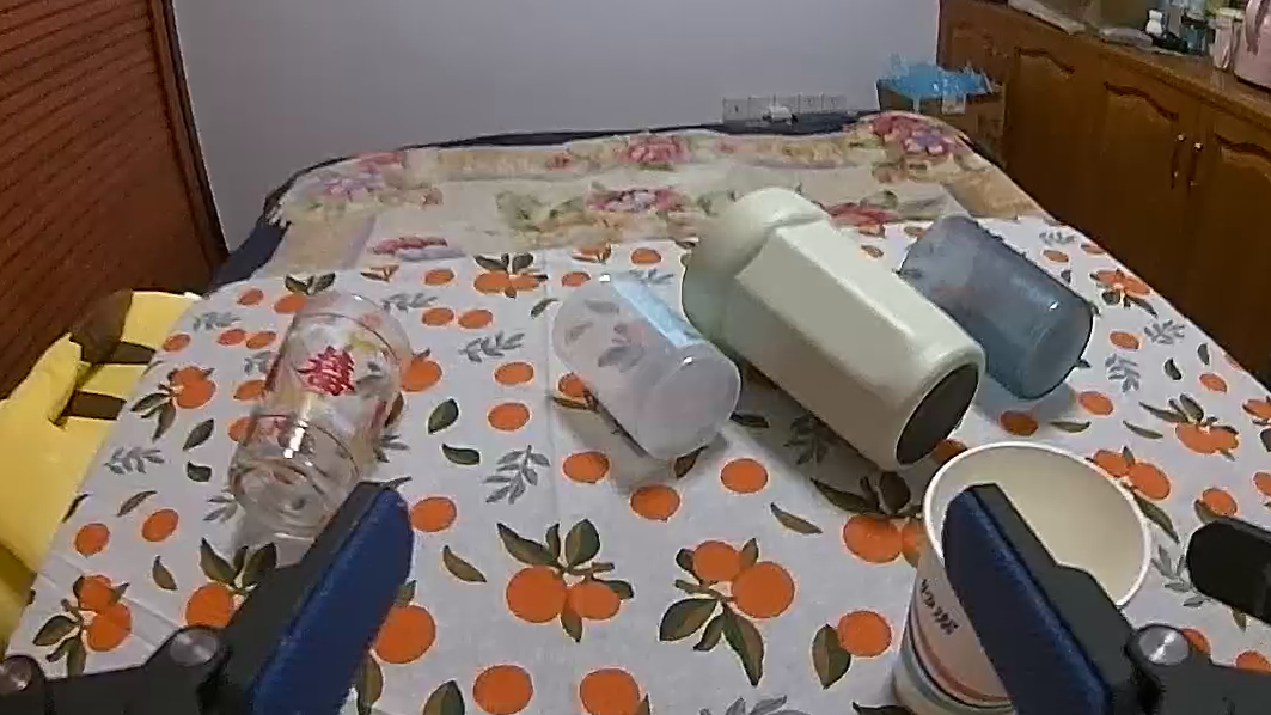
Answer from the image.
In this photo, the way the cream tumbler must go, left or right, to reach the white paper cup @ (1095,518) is right.
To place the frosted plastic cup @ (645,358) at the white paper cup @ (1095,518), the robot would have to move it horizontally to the right in the image.
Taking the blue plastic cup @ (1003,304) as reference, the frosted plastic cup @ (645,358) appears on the left side in the photo.
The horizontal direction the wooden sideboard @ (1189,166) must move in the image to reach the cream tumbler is left.
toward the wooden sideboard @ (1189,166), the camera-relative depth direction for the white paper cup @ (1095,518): farther
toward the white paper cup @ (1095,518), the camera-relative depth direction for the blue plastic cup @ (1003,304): closer
